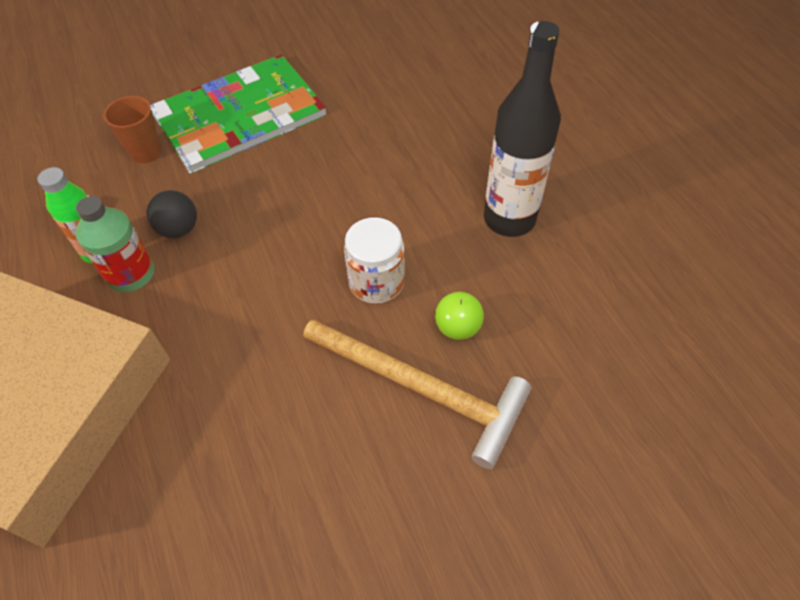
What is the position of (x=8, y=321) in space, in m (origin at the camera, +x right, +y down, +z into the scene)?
(-0.459, 0.025, 0.769)

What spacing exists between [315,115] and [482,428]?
58.0 cm

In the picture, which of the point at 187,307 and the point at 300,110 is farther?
the point at 300,110

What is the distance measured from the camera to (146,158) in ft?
3.300

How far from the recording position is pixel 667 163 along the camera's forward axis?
996 mm

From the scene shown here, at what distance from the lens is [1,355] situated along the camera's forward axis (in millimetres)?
745

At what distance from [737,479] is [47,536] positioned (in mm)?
754

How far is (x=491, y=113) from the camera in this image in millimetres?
1063

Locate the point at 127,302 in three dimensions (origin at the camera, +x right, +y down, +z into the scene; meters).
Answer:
(-0.362, 0.003, 0.874)

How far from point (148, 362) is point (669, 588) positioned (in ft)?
2.048

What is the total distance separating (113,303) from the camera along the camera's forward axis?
0.873 meters

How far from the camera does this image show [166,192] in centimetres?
89.4

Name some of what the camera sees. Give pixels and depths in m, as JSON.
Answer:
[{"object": "ball", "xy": [171, 214], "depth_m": 0.881}, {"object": "bottle", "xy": [524, 140], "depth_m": 0.773}]

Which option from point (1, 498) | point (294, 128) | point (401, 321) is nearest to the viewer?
point (1, 498)

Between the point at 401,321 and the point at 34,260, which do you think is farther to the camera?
the point at 34,260

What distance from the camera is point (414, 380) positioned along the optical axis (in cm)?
77.7

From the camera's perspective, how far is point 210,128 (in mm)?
1033

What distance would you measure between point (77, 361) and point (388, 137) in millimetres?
560
